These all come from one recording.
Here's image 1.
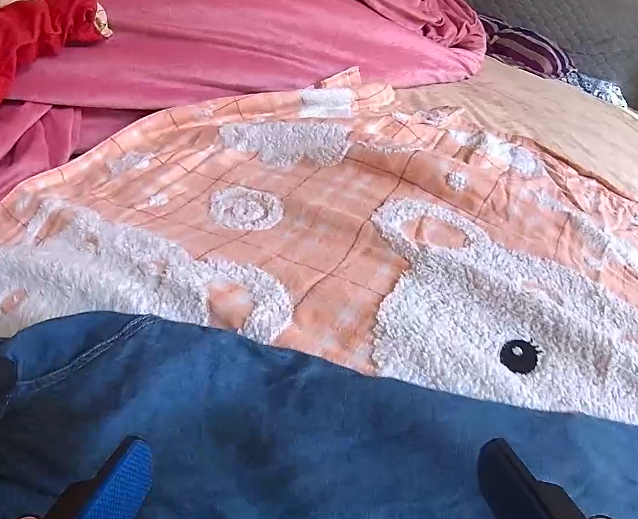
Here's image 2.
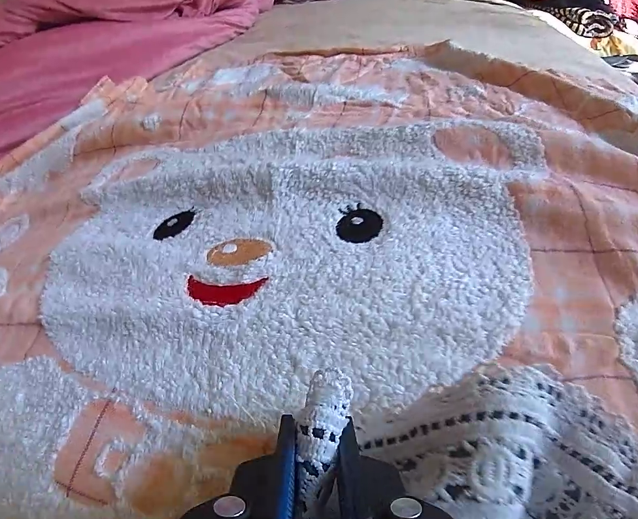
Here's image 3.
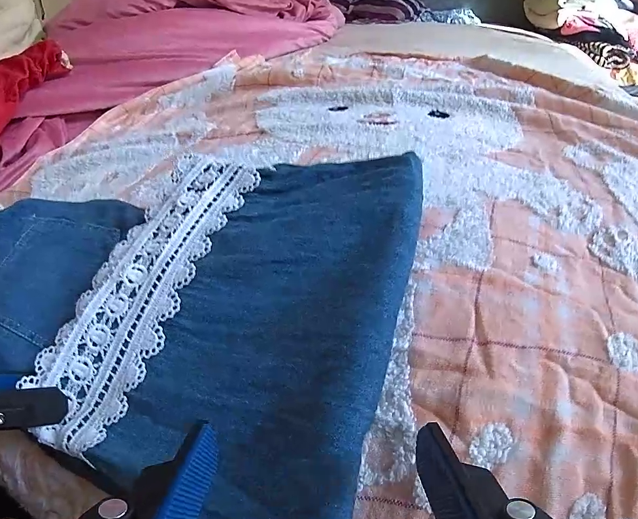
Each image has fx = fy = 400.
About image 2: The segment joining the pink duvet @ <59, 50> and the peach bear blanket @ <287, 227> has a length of 24.2 inches.
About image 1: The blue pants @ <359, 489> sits 5.6 inches from the camera.
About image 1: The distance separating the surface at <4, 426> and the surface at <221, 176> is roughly 11.4 inches.
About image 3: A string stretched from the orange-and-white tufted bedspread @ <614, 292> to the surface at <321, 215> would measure 6.9 inches.
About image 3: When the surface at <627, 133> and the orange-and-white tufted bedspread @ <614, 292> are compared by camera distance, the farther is the surface at <627, 133>.
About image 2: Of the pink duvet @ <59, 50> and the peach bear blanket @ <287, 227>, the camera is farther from the pink duvet.
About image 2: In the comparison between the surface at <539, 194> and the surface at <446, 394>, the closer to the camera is the surface at <446, 394>.
